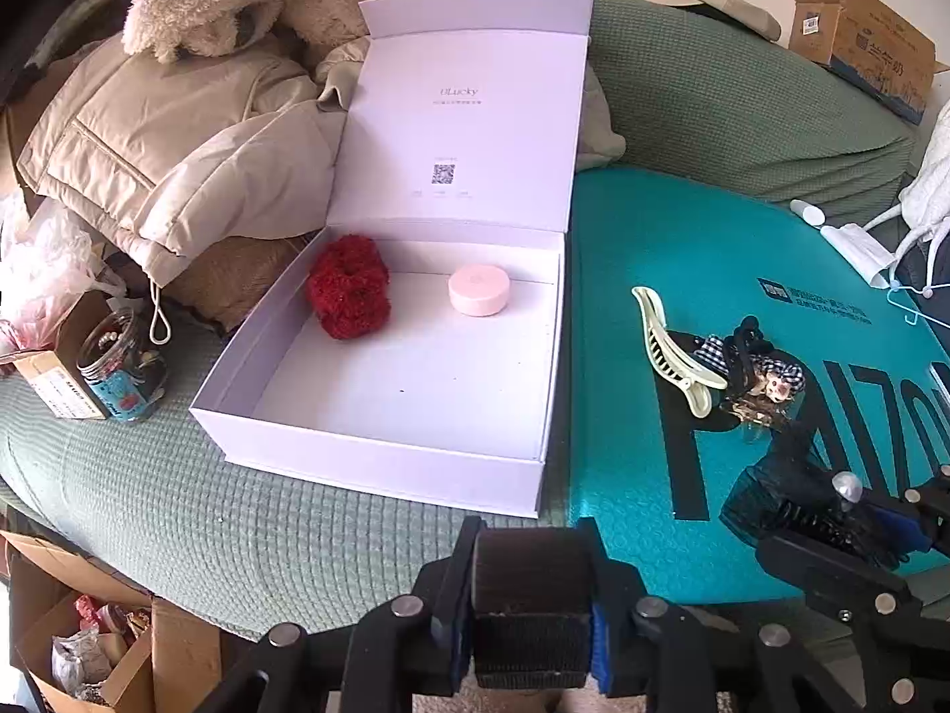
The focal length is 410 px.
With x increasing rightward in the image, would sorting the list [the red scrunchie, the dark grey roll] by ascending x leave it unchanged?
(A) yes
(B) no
(A)
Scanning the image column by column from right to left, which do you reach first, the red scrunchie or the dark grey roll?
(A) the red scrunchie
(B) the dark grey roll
(B)
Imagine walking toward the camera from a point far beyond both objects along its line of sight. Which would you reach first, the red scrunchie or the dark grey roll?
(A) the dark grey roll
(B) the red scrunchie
(B)
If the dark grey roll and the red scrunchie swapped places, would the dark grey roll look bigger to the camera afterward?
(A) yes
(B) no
(B)
